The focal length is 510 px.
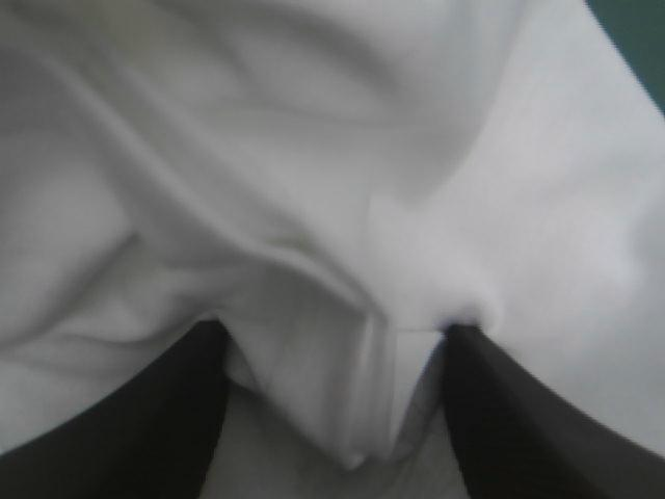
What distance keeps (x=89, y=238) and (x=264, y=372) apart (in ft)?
0.157

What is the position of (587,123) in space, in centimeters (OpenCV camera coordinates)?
(5.9, -2.3, 11.9)

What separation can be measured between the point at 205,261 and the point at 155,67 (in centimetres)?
4.5

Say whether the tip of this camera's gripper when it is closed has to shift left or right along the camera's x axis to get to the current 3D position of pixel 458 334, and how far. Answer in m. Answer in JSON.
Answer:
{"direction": "right", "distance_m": 0.027}

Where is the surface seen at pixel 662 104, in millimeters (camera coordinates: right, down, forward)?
(76, -28, 119)

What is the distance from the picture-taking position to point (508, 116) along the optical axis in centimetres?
11.9

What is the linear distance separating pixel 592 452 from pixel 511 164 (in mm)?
67

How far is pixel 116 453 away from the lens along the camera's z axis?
68 millimetres

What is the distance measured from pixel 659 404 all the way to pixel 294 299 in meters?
0.095

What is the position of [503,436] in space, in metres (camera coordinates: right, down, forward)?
(0.029, 0.036, 0.088)

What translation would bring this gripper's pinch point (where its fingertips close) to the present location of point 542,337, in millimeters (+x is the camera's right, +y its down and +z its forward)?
(50, -5, 2)

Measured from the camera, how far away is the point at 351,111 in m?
0.117

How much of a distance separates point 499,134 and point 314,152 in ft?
0.143

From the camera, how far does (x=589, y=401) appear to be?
0.129 meters

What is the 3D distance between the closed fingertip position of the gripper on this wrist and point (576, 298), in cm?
5.9

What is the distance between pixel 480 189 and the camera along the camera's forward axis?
0.120 meters

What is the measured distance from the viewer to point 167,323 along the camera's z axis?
11.5 centimetres

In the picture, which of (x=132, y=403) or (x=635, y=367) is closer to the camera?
(x=132, y=403)

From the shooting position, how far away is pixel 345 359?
112mm

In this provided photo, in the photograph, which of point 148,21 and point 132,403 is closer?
point 132,403

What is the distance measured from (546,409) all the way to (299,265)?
53mm

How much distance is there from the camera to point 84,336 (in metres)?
0.113

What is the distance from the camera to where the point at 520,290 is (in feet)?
0.401
